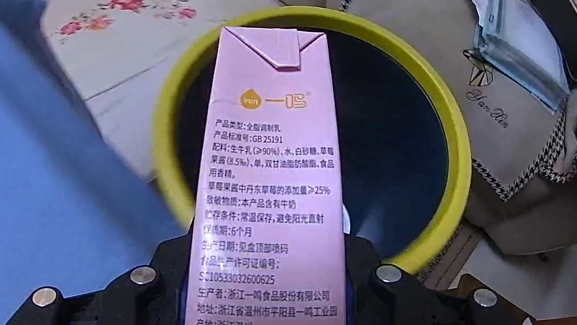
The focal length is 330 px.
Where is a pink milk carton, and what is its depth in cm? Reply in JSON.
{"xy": [264, 309], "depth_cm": 7.2}
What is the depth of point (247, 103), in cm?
9.7
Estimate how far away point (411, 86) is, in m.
0.26
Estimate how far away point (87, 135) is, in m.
0.21
